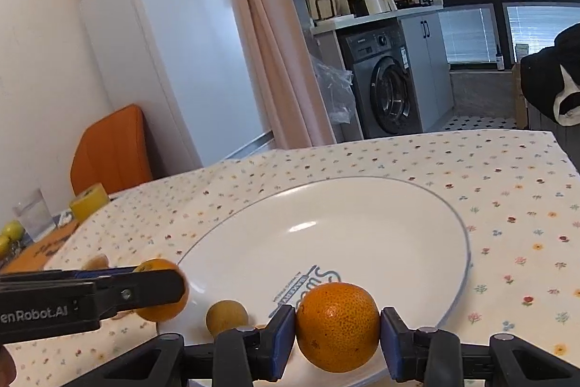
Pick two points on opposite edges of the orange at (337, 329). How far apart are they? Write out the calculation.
Actual size ≈ 3.6 cm
Edges: (335, 372), (340, 282)
Apparent size = sqrt((340 - 335)^2 + (372 - 282)^2) = 90 px
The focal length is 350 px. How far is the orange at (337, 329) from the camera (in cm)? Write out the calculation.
Distance from the camera = focal length * actual size / apparent size = 350 * 3.6 / 90 = 14.0 cm
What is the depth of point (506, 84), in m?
2.19
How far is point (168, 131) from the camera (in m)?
1.02
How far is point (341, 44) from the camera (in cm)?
145.3
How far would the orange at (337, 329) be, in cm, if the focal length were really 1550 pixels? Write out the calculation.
Distance from the camera = focal length * actual size / apparent size = 1550 * 3.6 / 90 = 62.0 cm
